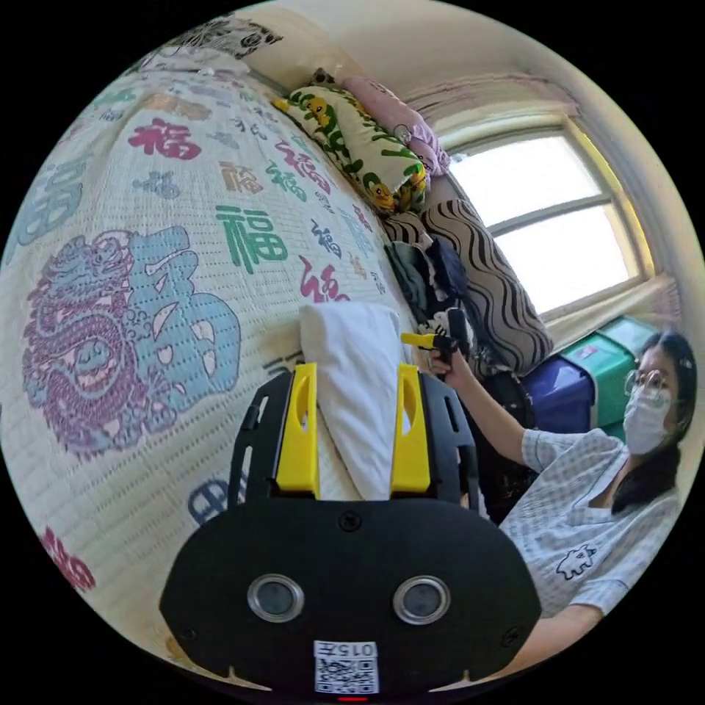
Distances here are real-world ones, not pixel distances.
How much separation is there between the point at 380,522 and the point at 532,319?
1.378 meters

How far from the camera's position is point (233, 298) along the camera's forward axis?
187 millimetres

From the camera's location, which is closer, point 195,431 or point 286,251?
point 195,431

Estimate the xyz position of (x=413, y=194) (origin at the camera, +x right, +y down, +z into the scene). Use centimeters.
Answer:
(36.6, -101.9, 100.3)

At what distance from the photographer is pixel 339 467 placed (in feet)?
0.798

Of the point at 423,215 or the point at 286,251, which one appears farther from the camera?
the point at 423,215

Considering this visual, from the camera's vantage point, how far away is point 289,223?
0.297 meters

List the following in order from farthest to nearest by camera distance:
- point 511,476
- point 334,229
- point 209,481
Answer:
point 511,476, point 334,229, point 209,481

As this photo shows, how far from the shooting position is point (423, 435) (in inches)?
3.01

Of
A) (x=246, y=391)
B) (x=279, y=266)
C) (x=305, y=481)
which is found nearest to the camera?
(x=305, y=481)

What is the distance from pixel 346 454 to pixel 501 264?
4.301 feet

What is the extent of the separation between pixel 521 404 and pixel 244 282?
1.081 metres

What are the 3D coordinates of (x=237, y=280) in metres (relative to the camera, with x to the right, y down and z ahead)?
(-0.128, -0.086, 0.195)

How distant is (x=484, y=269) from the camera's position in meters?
0.973

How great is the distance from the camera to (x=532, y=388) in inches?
33.55

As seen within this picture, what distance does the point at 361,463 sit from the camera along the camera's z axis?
264 mm

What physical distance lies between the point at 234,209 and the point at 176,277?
14.8 cm

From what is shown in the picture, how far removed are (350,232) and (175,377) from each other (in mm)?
577

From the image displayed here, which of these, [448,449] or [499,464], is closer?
[448,449]

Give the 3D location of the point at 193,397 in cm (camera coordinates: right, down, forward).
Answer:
(-12.7, 3.0, 13.2)

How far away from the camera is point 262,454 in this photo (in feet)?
0.226

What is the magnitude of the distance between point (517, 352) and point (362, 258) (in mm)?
1054

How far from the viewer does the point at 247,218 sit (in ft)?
0.738
